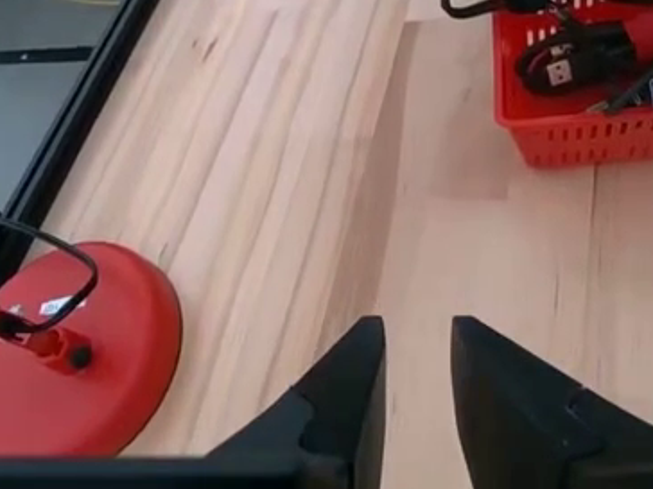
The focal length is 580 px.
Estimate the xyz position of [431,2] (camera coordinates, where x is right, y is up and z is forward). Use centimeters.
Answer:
(7.9, 18.2, 43.0)

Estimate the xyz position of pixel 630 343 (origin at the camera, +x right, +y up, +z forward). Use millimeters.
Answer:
(147, -48, 269)

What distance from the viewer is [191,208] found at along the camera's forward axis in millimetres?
411

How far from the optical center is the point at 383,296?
32.8 centimetres

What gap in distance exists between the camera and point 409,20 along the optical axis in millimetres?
429

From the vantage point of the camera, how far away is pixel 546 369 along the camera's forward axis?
0.080 m

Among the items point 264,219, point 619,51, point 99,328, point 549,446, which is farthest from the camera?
point 264,219

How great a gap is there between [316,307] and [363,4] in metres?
0.256

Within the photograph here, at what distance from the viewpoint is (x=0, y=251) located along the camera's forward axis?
1.413 ft

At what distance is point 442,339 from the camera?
0.304 m

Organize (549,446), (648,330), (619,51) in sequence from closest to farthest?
(549,446)
(648,330)
(619,51)

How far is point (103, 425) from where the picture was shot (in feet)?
1.063

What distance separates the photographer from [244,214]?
0.392 metres

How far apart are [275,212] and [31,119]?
198.5cm

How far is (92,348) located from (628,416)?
1.075ft

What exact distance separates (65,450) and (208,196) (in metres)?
0.180

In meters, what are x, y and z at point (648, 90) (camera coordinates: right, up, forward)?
(0.161, 0.077, 0.278)

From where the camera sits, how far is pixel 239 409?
1.067ft

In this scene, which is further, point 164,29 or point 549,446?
point 164,29

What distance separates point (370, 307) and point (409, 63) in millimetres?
185

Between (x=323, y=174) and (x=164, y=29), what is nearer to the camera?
(x=323, y=174)

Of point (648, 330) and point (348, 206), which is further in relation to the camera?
point (348, 206)

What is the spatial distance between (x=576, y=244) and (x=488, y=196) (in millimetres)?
58
